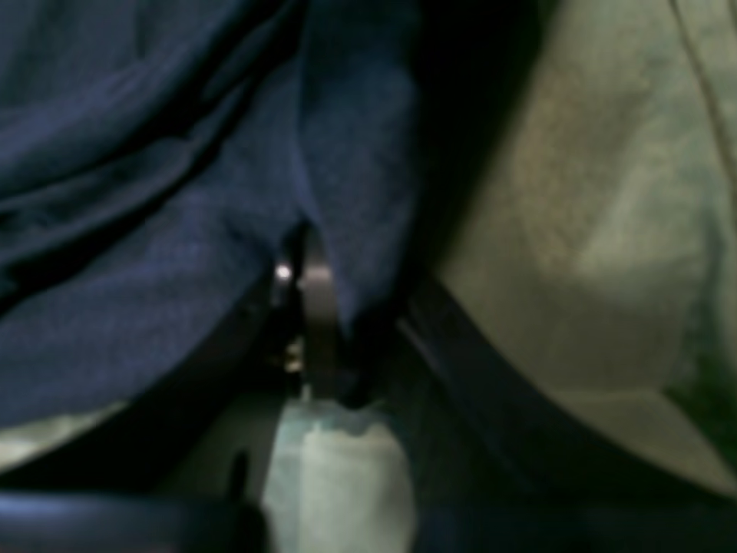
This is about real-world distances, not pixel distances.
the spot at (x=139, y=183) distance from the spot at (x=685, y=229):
0.15 m
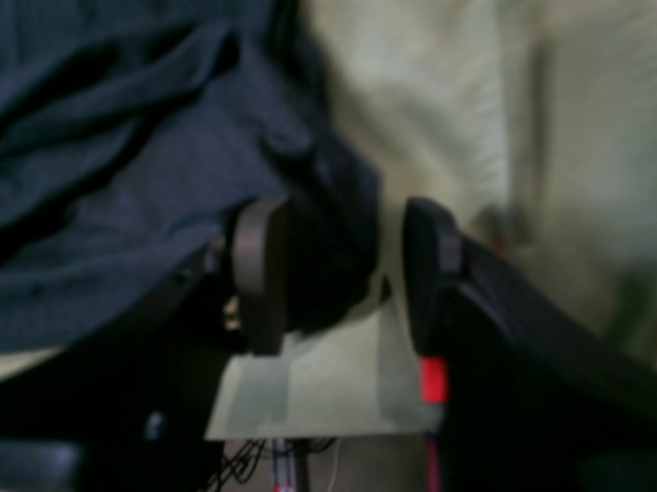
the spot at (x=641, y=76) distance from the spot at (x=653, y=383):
0.13 m
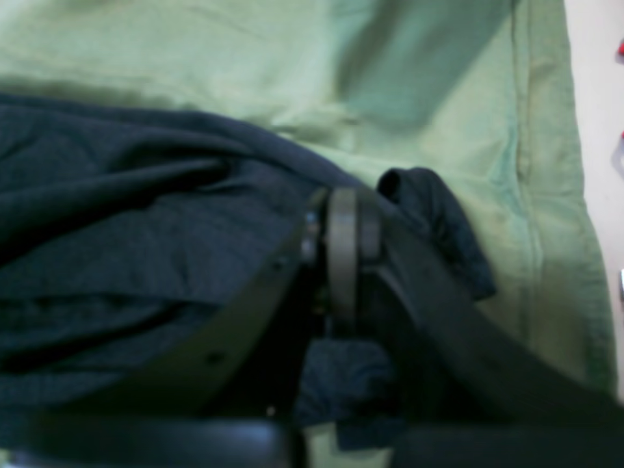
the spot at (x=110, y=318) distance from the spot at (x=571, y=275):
0.25 m
